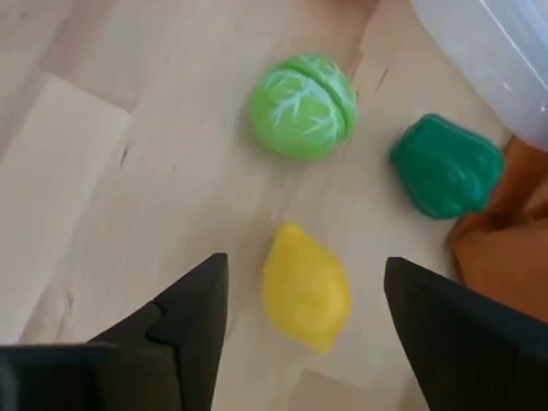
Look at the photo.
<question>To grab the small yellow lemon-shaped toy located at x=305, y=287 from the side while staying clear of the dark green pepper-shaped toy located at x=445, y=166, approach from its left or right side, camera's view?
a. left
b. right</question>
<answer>a</answer>
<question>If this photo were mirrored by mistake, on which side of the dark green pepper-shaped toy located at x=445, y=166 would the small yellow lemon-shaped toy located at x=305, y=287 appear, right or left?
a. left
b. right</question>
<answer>b</answer>
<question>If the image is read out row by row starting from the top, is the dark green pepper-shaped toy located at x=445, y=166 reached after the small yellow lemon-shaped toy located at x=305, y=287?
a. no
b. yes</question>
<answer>a</answer>
